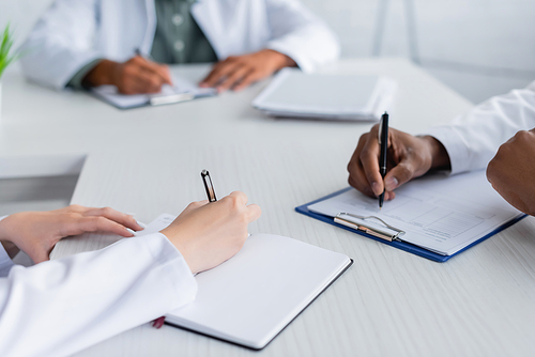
Calculate the distance from the blue clipboard at <396, 243> to the black pen at <383, 151>.
A: 1.429 m
B: 0.163 m
C: 0.336 m
D: 0.692 m
B: 0.163 m
How much does the open notebook at <246, 284> measure along its longest side?
A: 3.306 m
B: 0.312 m
C: 1.505 m
D: 0.685 m
B: 0.312 m
Real size comparison: the black pen at <383, 151> versus the blue clipboard at <396, 243>. Which is bigger?
A: the black pen
B: the blue clipboard
B: the blue clipboard
camera to the paper with lines at <432, 210> distance pls
A: 0.944 m
B: 0.522 m
C: 0.289 m
A: 0.944 m
Next: overall length of the paper with lines at <432, 210>.
A: 0.289 m
B: 0.144 m
A: 0.289 m
